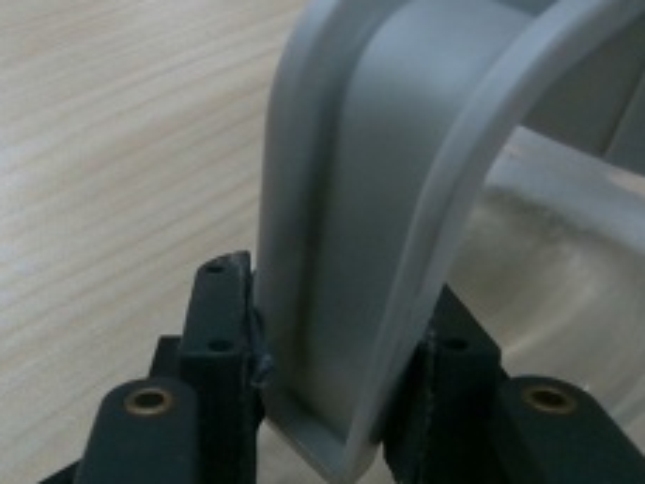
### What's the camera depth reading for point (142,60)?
approximately 0.214 m

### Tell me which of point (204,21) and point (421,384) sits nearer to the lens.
point (421,384)

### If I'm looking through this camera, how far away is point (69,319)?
approximately 0.137 m

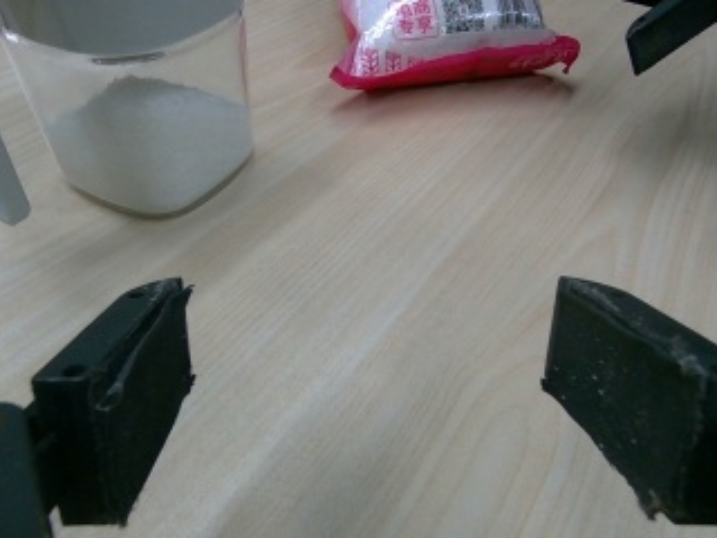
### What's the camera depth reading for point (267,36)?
approximately 0.320 m

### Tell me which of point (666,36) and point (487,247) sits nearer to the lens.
point (487,247)

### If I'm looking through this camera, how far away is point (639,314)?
approximately 0.078 m

